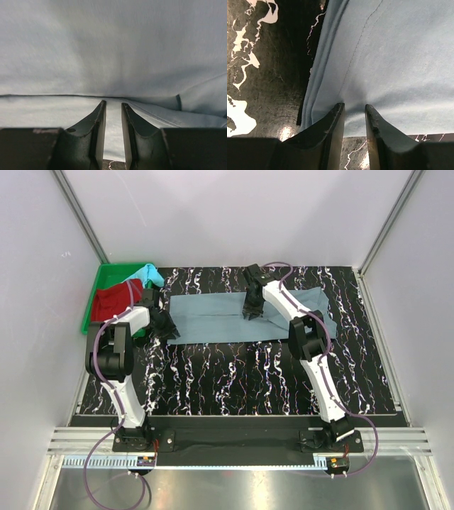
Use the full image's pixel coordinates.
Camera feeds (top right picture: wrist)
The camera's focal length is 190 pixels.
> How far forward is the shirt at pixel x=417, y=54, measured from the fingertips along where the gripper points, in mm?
~38 millimetres
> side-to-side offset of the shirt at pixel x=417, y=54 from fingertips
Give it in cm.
Right 5.2 centimetres
